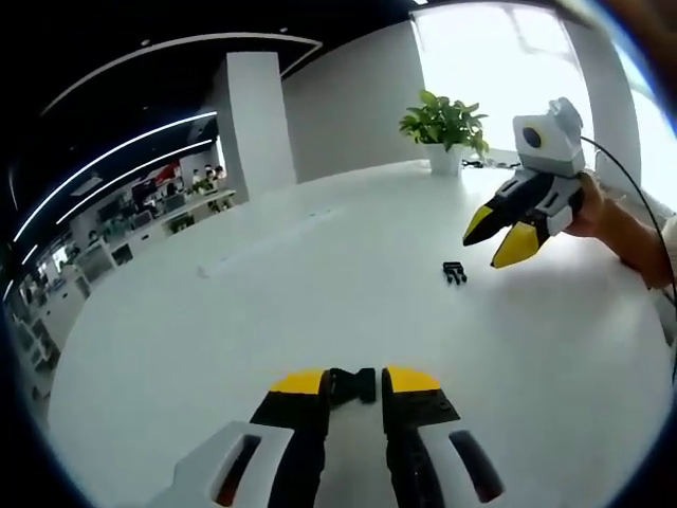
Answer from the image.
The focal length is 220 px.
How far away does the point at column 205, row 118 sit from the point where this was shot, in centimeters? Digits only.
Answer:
344
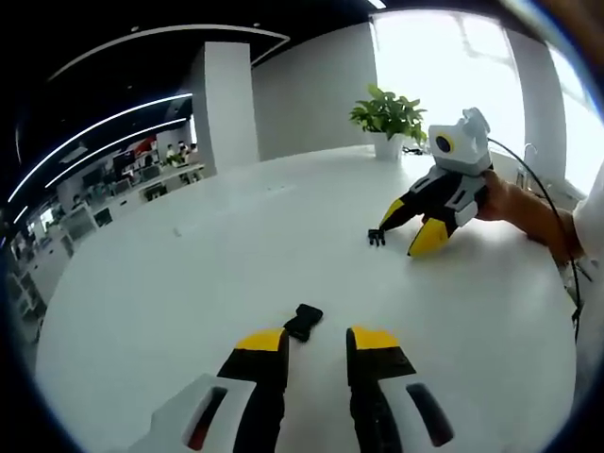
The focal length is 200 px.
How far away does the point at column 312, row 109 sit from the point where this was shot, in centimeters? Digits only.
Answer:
230
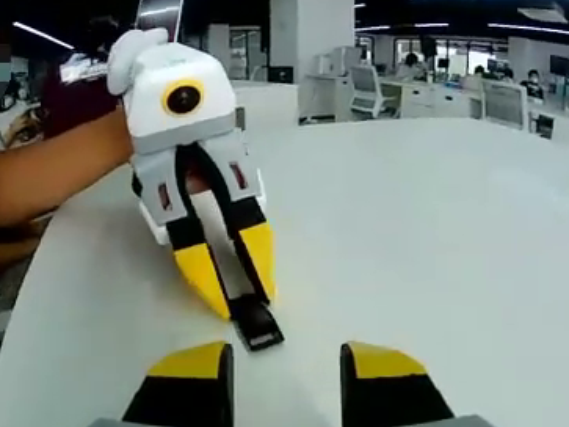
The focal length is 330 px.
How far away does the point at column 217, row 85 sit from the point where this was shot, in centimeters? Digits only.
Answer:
21
